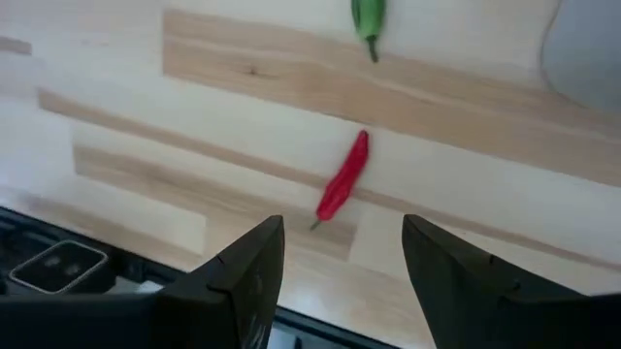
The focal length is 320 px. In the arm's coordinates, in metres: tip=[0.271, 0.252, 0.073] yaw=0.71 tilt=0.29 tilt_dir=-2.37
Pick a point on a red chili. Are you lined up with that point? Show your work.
Red chili: at (340, 187)
Going straight down, the gripper lands at: (371, 163)
Gap right in the picture ≈ -0.015 m
Gap up in the picture ≈ -0.011 m
Picture right, in the arm's axes = (cos(yaw), sin(yaw)) = (cos(0.71), sin(0.71)) = (0.758, 0.652)
Picture up, in the arm's axes = (-sin(yaw), cos(yaw)) = (-0.652, 0.758)
Move = gap right · picture right + gap up · picture up = -0.015 · (0.758, 0.652) + (-0.011) · (-0.652, 0.758) = (-0.004, -0.018) m
New position = tip + move = (0.271, 0.252) + (-0.004, -0.018) = (0.267, 0.234) m
Length of the move = √((-0.004)² + (-0.018)²) = 0.018 m
Lined up (within 0.02 m)? 0.018 < 0.02, so yes
